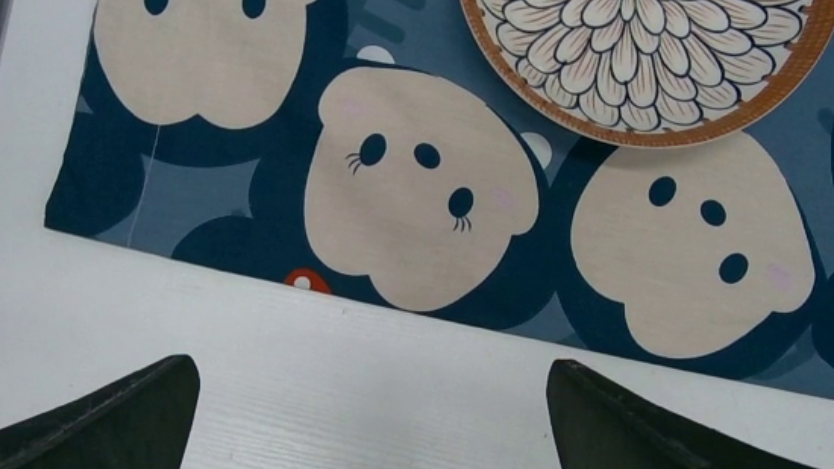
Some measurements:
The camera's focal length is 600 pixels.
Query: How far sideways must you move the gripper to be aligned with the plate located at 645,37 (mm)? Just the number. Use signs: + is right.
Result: 145
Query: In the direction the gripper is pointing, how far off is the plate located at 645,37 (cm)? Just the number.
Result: 24.3
